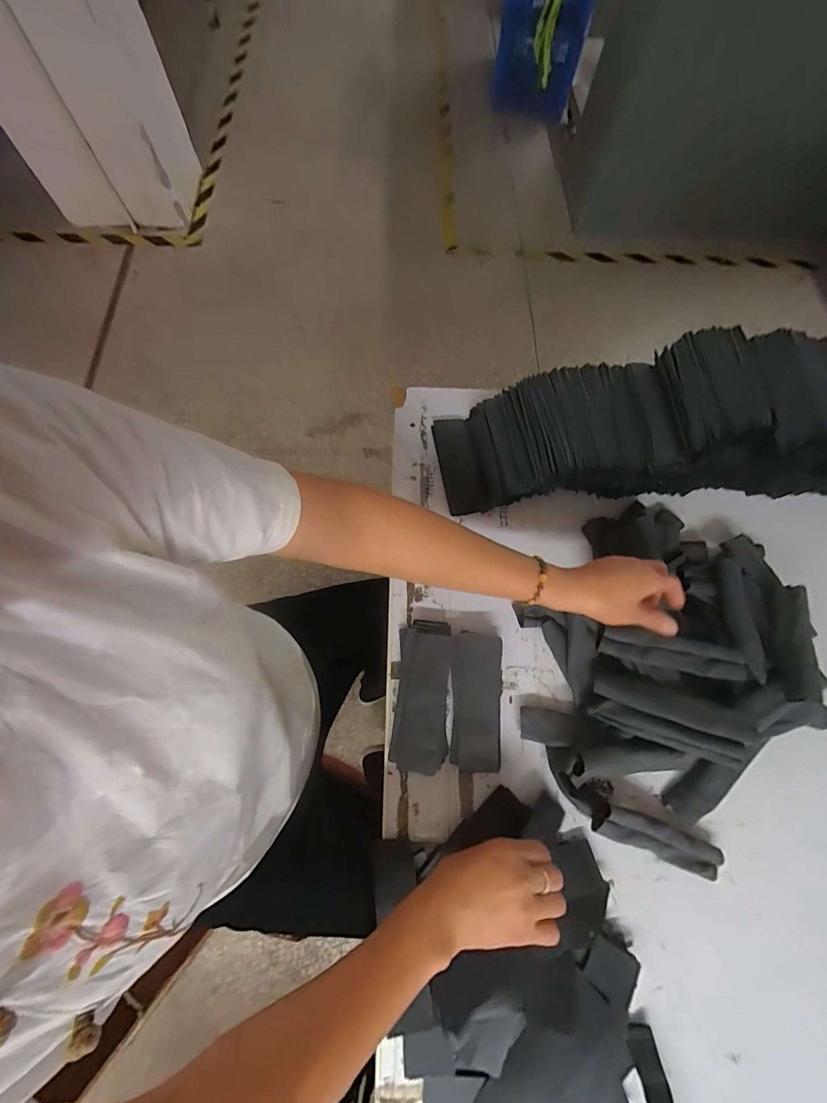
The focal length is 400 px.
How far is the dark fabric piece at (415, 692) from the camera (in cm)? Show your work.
Endpoints: (430, 631), (416, 773)
True span ~ 16.7 cm
Span in the image = sqrt((430 - 416)**2 + (773 - 631)**2) = 143 px
Depth = focal length * true span / span in the image = 400 * 16.7 / 143 = 46.7 cm
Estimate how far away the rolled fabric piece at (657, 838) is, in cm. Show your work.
Endpoints: (595, 815), (720, 867)
True span ~ 14.5 cm
Span in the image = sqrt((720 - 595)**2 + (867 - 815)**2) = 135 px
Depth = focal length * true span / span in the image = 400 * 14.5 / 135 = 43.0 cm
